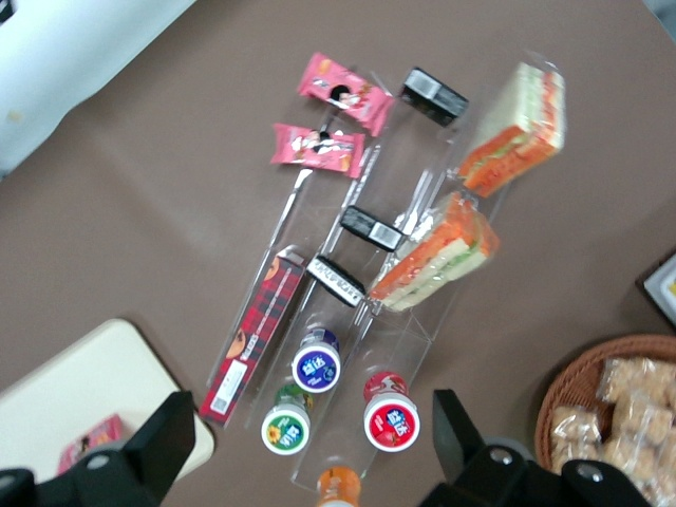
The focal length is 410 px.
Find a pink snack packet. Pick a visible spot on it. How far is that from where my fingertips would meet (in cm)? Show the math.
Where the fingertips would meet: pixel (316, 393), depth ≈ 15.5 cm
Pink snack packet: pixel (327, 81), depth ≈ 52.9 cm
Forward = object depth - fingertip depth = 52.9 - 15.5 = 37.4 cm
Right of the fingertips ≈ -0.9 cm
Down from the fingertips ≈ -27.8 cm
Total distance = √(forward² + right² + down²) = √(37.4² + (-0.9)² + (-27.8)²) = 46.6 cm
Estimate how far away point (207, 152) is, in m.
0.607
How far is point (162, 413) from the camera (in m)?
0.120
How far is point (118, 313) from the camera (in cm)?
63.0
